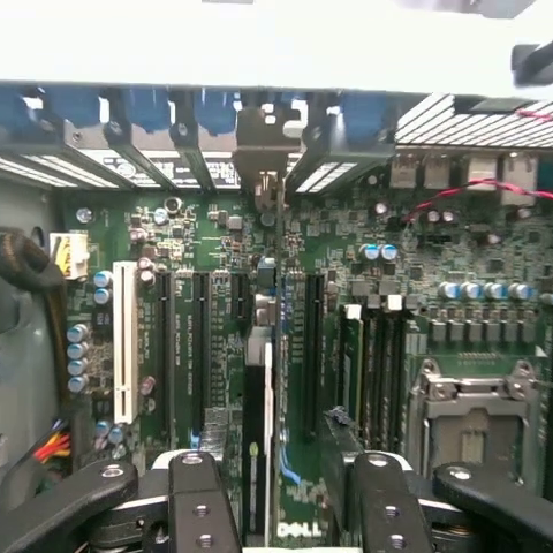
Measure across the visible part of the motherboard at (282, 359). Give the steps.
Real size ≈ 27.3 cm
Opposite edges: (70, 382), (552, 330)
Size in the image = sqrt((552 - 70)^2 + (382 - 330)^2) = 485 px
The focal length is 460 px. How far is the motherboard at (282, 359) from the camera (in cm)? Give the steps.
Depth = focal length * real size / size in the image = 460 * 27.3 / 485 = 25.9 cm
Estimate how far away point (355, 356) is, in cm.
23.0
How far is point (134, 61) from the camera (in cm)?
9.6
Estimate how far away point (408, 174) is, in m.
0.234
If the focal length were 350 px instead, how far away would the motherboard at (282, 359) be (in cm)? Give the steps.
Depth = focal length * real size / size in the image = 350 * 27.3 / 485 = 19.7 cm
